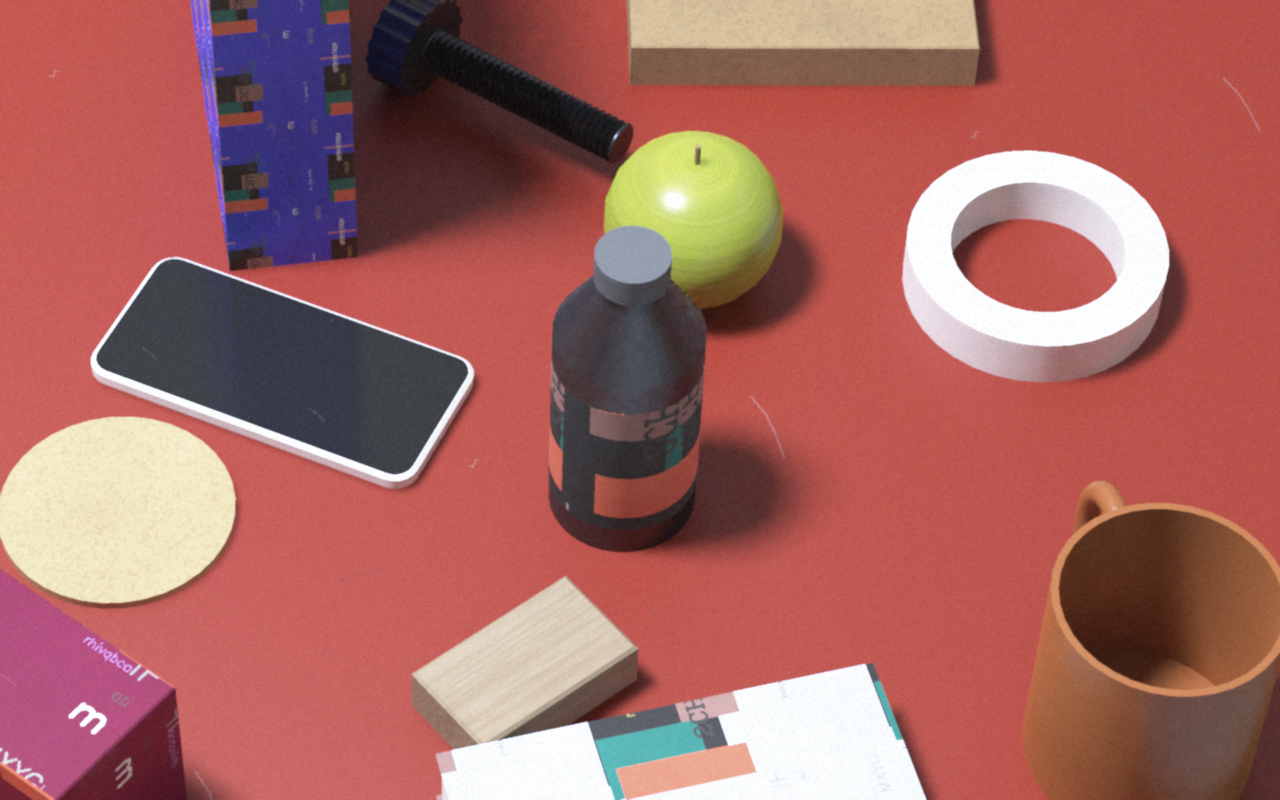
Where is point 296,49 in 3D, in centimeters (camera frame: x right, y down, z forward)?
(-14.0, -14.3, 154.8)

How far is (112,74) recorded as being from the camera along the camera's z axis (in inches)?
67.64

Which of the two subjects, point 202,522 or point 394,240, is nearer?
point 202,522

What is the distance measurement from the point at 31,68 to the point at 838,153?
0.367m

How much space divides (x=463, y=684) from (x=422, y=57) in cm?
34.2

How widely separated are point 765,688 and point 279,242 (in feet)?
1.034

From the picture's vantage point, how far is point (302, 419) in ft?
5.192

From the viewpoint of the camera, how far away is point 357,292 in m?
1.639

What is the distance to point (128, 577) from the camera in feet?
5.028

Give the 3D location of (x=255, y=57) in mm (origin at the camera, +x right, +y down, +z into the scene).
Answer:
(-157, -140, 1547)

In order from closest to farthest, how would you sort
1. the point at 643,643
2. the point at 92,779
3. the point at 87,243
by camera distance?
the point at 92,779 < the point at 643,643 < the point at 87,243

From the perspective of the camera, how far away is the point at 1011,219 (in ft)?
5.511

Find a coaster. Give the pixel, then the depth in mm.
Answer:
(117, 512), 1553 mm

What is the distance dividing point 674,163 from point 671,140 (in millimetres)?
17

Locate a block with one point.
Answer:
[526,671]

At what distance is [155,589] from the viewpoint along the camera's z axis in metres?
1.529

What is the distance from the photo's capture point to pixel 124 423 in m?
1.583

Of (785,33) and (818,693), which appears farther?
(785,33)

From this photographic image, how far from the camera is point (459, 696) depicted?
1476 mm
